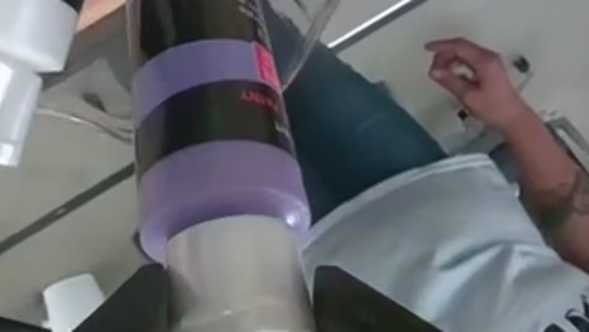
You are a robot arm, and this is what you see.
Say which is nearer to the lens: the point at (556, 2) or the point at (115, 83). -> the point at (115, 83)
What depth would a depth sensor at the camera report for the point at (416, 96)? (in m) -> 2.49 meters
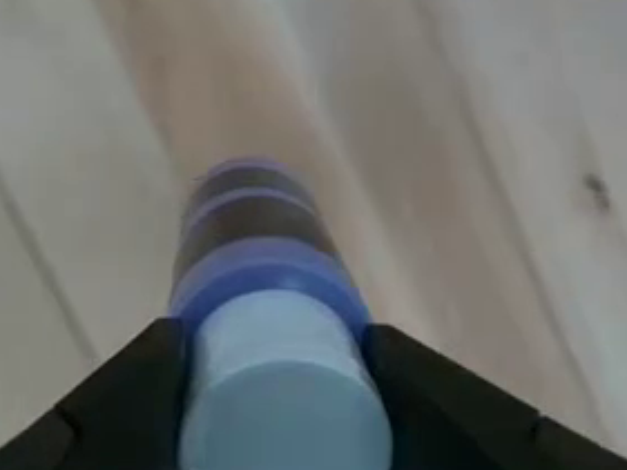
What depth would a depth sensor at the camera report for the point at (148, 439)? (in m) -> 0.07 meters
